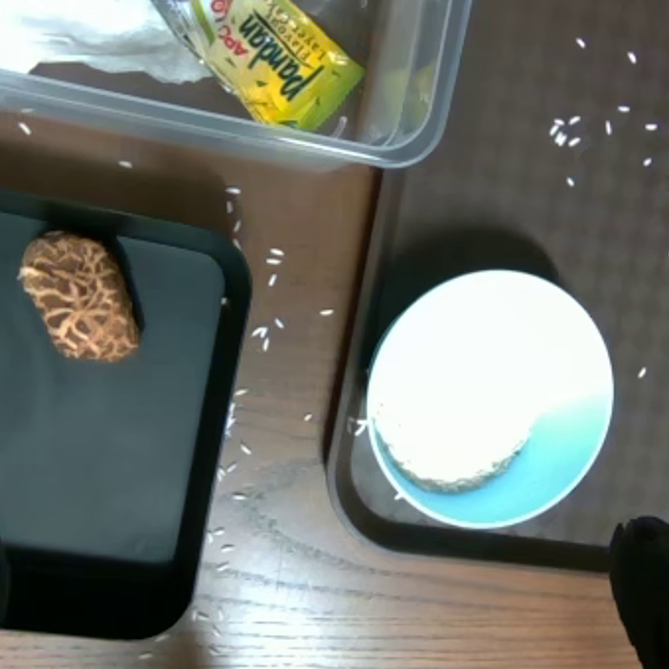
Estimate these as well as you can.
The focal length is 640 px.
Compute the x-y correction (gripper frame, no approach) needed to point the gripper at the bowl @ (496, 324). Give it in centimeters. It's 9.2 centimeters to the right and 6.7 centimeters down in the gripper's frame.
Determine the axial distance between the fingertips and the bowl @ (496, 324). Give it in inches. 8.4 inches more.
